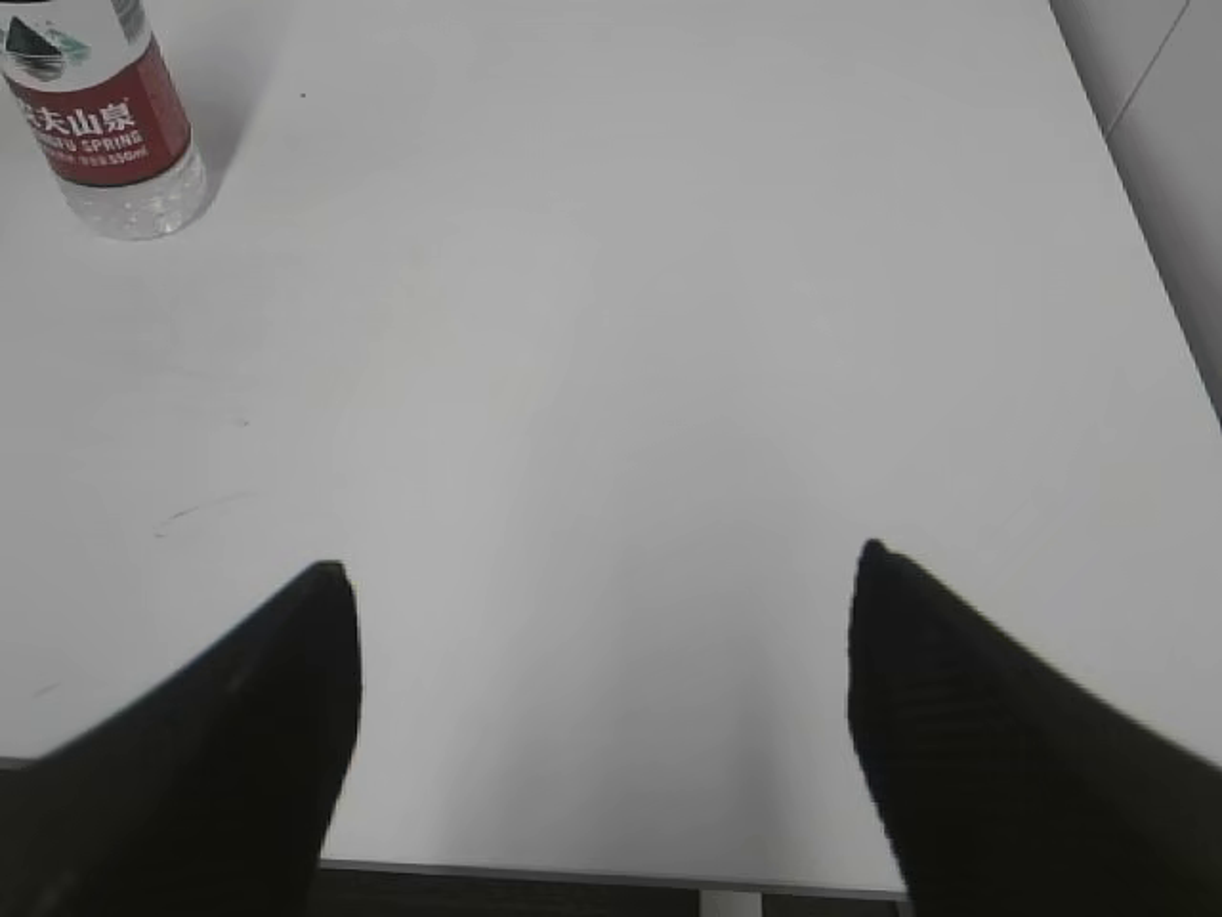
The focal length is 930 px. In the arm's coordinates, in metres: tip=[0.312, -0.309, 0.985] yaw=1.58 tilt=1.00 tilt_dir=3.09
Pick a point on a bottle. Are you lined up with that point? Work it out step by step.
Bottle: pixel (107, 125)
Where the gripper would land, going straight down: (540, 860)
Offset right in the picture ≈ -0.174 m
Offset up in the picture ≈ 0.254 m
Picture right, in the arm's axes = (cos(yaw), sin(yaw)) = (cos(1.58), sin(1.58)) = (-0.009, 1.000)
Picture up, in the arm's axes = (-sin(yaw), cos(yaw)) = (-1.000, -0.009)
Move = offset right × picture right + offset up × picture up = -0.174 × (-0.009, 1.000) + 0.254 × (-1.000, -0.009) = (-0.252, -0.176) m
New position = tip + move = (0.312, -0.309) + (-0.252, -0.176) = (0.060, -0.485) m
Length of the move = √((-0.252)² + (-0.176)²) = 0.307 m
Lined up (within 0.02 m)? 0.307 ≥ 0.02, so no
